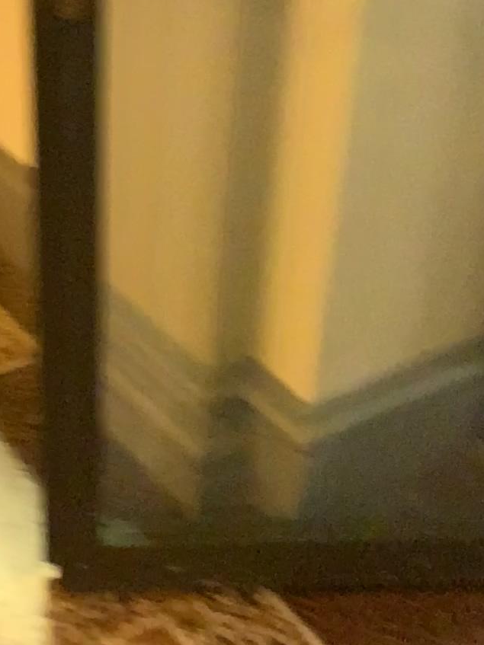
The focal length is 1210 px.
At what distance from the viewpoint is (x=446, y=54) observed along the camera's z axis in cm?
177

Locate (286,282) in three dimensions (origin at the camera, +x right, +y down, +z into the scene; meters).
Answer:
(0.07, -0.06, 1.88)

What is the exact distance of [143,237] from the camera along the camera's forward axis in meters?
2.05

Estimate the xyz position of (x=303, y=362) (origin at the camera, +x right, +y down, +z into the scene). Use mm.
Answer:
(96, 63, 1917)

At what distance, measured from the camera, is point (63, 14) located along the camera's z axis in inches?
53.8

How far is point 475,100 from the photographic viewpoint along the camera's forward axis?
6.10 feet

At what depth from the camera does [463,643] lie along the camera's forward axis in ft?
6.04

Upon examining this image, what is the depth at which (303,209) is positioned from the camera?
180 centimetres

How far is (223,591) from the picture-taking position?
1.86m

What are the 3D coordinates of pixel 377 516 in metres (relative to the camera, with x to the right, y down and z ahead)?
(0.21, 0.30, 1.92)

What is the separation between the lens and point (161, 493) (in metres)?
1.95

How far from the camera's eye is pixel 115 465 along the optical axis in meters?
1.97
